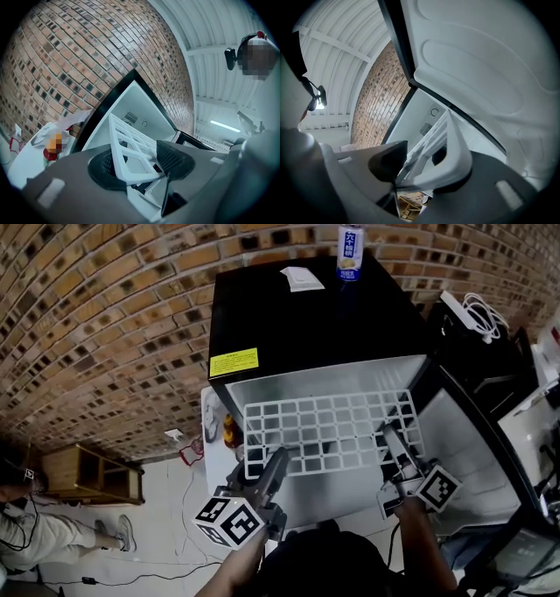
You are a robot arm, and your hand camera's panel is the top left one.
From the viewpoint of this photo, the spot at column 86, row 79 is 32.2 cm away.
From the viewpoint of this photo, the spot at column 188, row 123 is 176.3 cm away.
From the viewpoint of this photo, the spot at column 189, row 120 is 176.3 cm away.
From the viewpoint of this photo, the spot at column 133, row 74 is 15.4 cm away.
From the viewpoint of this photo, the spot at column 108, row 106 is 14.0 cm away.
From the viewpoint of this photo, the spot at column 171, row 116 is 101.0 cm away.
